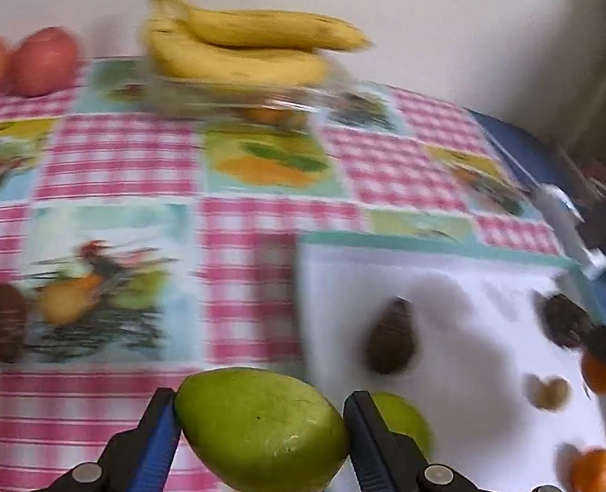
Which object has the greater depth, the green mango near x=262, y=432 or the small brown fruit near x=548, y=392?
small brown fruit
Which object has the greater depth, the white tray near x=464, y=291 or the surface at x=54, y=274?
white tray near x=464, y=291
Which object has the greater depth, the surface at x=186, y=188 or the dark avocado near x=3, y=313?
surface at x=186, y=188
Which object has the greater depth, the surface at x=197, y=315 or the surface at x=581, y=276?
surface at x=581, y=276
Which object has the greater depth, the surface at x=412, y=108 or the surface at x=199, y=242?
surface at x=412, y=108
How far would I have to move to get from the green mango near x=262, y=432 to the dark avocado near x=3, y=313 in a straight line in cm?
15.7
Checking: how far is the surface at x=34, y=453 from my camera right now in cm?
13.9
